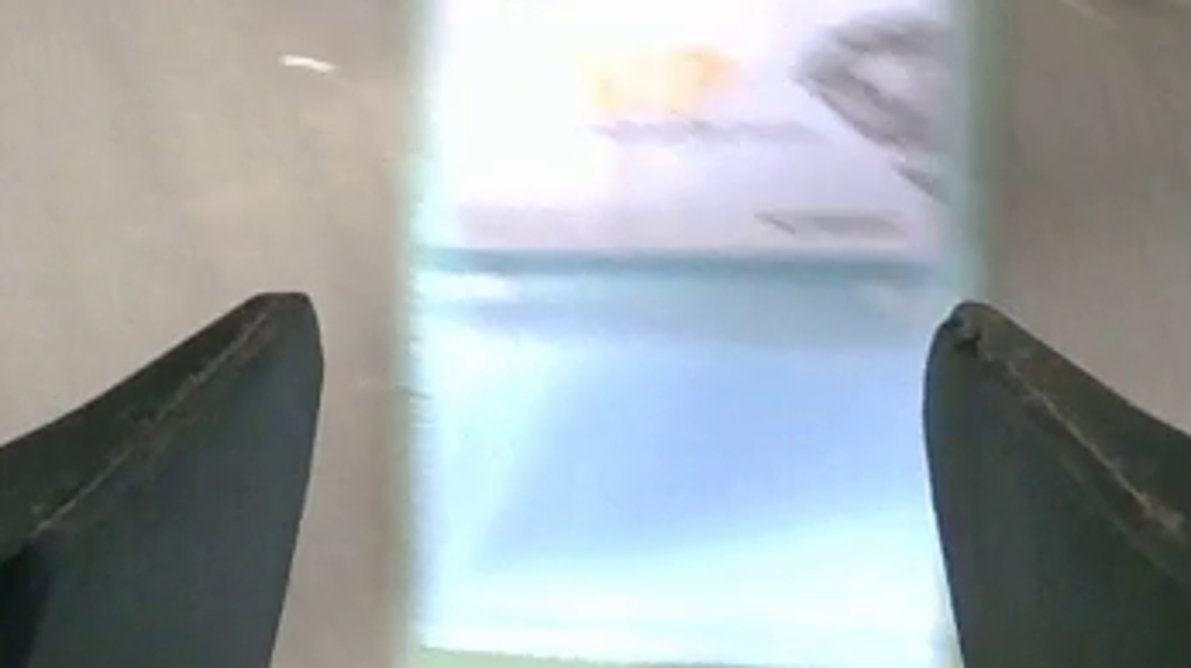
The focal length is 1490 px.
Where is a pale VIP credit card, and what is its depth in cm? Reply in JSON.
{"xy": [693, 101], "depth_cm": 26.3}
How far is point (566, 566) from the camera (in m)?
0.271
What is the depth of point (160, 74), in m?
0.280
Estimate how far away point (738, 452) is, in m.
0.268
